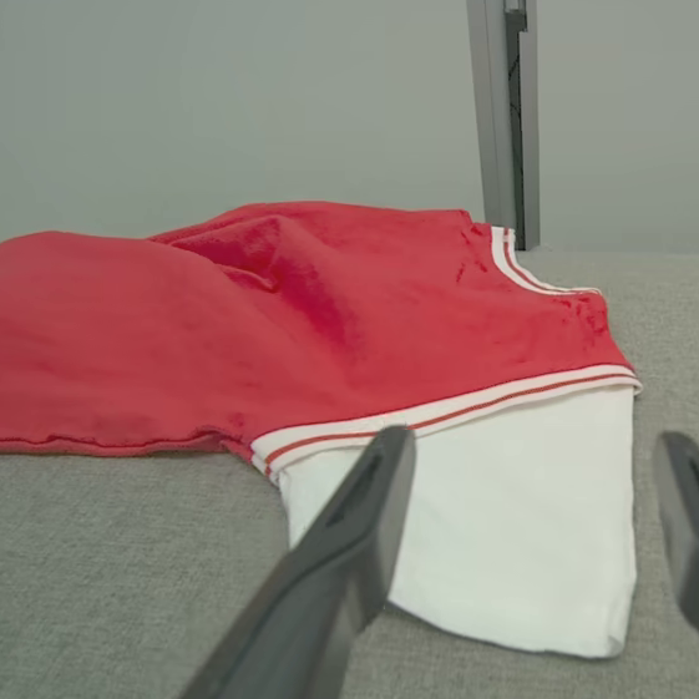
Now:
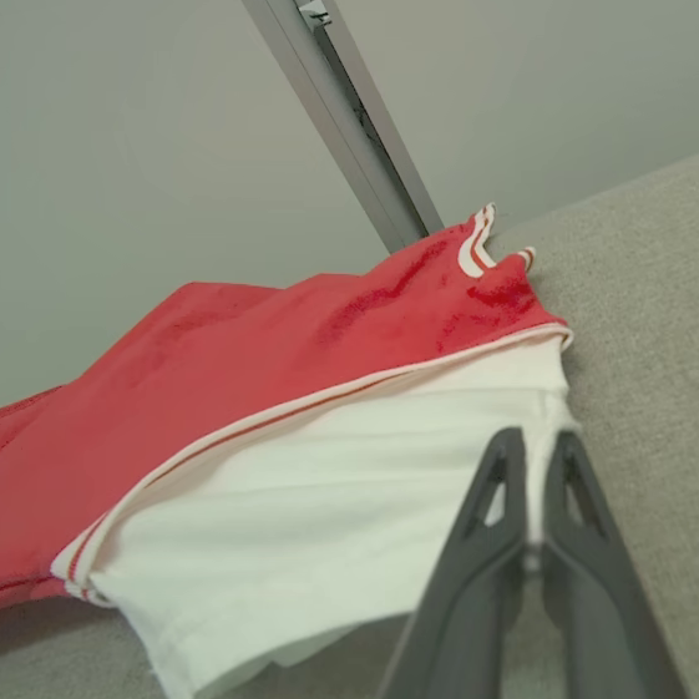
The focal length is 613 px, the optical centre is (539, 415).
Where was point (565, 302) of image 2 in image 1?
[665, 321]
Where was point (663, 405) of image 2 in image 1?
out of view
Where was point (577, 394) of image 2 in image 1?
[662, 382]
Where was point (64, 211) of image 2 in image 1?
[233, 80]
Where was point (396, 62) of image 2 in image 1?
[562, 83]
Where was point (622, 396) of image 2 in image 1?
[696, 392]
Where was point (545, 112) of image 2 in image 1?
[660, 171]
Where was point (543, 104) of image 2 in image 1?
[662, 164]
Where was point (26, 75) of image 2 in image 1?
out of view
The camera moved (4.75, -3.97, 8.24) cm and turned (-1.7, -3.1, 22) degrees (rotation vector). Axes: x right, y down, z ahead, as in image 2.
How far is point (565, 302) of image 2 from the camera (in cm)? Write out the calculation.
In image 1: (665, 321)
Lens distortion: small
Without the rotation = (665, 321) rotated by (1.7, 3.1, -22) degrees = (651, 254)
Disparity in x = 651 - 565 = 86 px
Pixels from centre = 651 - 539 = 112 px
Depth = (focal length * move right - pixels from centre * move ahead) / disparity = (613 * 4.75 - 112 * 8.24) / 86 = (2911.75 - 922.88) / 86 = 1988.87 / 86 = 23.1 cm
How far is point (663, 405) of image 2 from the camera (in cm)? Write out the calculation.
In image 1: out of view, so can't triangulate
Estimated depth: about 17.1 cm
